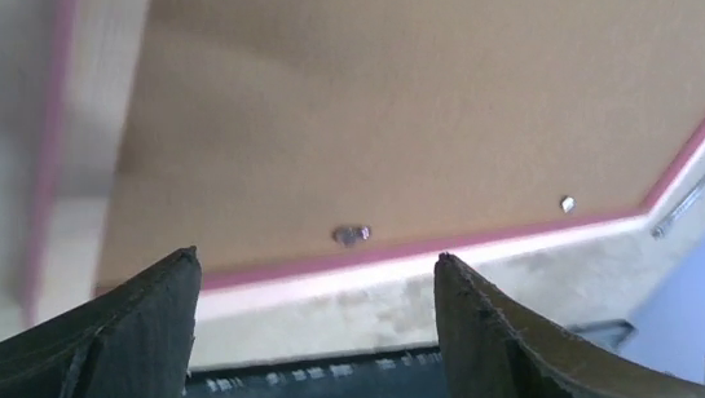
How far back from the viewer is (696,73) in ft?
1.127

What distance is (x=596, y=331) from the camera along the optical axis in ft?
2.249

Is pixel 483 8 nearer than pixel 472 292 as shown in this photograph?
No

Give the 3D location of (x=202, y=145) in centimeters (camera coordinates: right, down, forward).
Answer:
(-4.8, -1.7, 17.8)

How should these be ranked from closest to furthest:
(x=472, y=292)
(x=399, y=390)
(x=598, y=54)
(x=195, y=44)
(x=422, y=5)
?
(x=472, y=292), (x=195, y=44), (x=422, y=5), (x=598, y=54), (x=399, y=390)

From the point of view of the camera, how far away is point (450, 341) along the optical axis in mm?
124

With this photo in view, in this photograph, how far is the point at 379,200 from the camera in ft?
0.811

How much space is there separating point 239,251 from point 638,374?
17.0cm

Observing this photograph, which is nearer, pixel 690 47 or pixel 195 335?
pixel 195 335

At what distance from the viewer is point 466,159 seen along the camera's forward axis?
0.862 feet

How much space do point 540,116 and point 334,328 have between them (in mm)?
158

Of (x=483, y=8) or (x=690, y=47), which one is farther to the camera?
(x=690, y=47)

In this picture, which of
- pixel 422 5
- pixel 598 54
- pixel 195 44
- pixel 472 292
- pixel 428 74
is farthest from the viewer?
pixel 598 54

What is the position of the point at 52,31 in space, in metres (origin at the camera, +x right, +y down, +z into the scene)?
(-0.075, -0.042, 0.135)

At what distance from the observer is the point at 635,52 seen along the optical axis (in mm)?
284

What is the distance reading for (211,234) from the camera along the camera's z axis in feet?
0.683

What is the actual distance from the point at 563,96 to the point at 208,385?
9.08 inches

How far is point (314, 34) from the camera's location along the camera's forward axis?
0.553ft

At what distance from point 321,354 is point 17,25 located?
0.801ft

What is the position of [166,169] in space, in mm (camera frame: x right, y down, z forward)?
(-60, -9, 179)

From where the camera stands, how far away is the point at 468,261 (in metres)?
0.340

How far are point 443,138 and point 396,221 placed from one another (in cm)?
4.8

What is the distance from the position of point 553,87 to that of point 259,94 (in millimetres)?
154
